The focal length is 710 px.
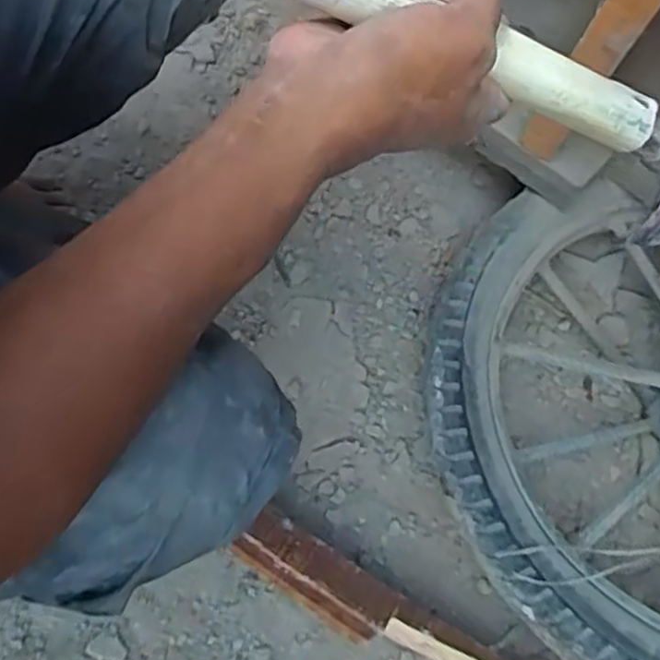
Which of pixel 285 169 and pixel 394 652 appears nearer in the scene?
pixel 285 169

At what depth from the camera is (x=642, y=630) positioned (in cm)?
63.1

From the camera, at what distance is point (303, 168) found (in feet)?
0.87

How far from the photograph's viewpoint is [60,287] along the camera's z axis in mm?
271

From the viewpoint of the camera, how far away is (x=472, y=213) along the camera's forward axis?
85.0 cm

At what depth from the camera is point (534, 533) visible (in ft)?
2.10

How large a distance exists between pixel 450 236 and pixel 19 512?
65.4cm

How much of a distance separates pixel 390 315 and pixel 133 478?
0.51 metres

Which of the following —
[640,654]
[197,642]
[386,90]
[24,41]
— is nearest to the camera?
[386,90]

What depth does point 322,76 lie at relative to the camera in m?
0.26

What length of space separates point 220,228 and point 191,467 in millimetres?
128

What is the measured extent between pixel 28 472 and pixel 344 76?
0.626ft

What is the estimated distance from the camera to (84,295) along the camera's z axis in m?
0.27

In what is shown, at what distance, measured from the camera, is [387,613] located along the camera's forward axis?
663mm

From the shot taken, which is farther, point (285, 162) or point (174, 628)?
point (174, 628)

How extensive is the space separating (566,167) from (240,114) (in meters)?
0.52

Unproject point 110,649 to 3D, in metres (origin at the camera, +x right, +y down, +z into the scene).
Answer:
(-0.203, 0.290, 0.681)

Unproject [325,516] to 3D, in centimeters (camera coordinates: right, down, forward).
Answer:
(-0.6, 18.3, 73.4)

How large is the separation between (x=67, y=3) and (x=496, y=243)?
18.15 inches

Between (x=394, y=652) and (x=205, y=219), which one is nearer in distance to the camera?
(x=205, y=219)

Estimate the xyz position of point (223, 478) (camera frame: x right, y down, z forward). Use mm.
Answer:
(-52, 70, 351)

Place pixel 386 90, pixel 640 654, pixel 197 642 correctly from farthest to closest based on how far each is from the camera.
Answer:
1. pixel 197 642
2. pixel 640 654
3. pixel 386 90

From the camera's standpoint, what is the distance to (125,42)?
0.46m
